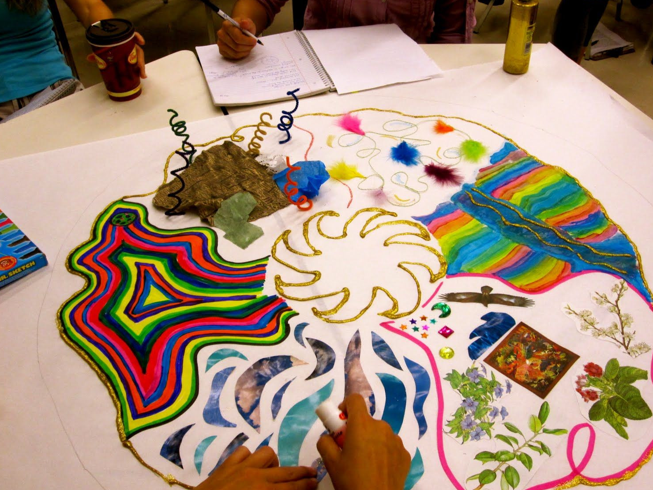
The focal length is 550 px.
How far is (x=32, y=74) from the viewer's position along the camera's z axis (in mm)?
1427

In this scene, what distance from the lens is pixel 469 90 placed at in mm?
1269

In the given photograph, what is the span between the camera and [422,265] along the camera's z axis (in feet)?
3.00

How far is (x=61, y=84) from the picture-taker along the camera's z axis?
1.43 meters

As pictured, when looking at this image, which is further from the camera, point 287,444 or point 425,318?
point 425,318

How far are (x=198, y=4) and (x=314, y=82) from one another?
226 cm

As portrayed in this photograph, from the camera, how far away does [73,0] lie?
1.46 m

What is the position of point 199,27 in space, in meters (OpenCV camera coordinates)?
(-0.69, -1.19, 3.01)

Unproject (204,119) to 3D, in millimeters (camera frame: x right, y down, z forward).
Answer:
(-271, -280, 1225)

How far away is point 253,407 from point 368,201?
45 centimetres

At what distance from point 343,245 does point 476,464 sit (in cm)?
42

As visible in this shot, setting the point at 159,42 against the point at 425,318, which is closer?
the point at 425,318

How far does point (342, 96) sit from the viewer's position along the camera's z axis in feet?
4.17

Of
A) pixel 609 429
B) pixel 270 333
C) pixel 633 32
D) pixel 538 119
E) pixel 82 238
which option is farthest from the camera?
pixel 633 32

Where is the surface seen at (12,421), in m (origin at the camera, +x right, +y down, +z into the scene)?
(-0.42, 0.24, 0.74)

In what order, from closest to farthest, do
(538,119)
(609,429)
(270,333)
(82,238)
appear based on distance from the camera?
(609,429), (270,333), (82,238), (538,119)

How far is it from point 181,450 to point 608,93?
1.16 meters

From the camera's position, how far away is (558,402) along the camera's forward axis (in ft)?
2.39

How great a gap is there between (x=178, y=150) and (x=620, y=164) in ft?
2.91

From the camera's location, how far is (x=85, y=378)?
0.79 m

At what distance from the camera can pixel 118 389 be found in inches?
30.5

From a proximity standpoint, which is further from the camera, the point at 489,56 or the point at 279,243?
the point at 489,56

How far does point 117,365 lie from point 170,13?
282 centimetres
